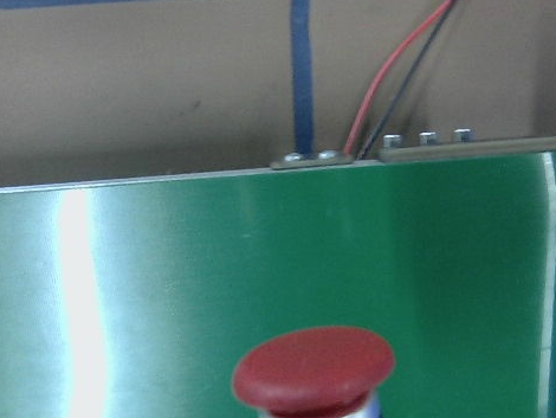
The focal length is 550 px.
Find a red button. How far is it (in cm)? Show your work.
Position in the image: (310, 374)
Edge pixels: (233, 380), (391, 369)
Size in the image = sqrt((391 - 233)^2 + (380 - 369)^2) = 158 px
Physical size ≈ 4.3 cm
Depth = focal length * physical size / size in the image = 550 * 4.3 / 158 = 15.0 cm
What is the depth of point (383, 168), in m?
0.223
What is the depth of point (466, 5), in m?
0.272
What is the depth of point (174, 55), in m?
0.281
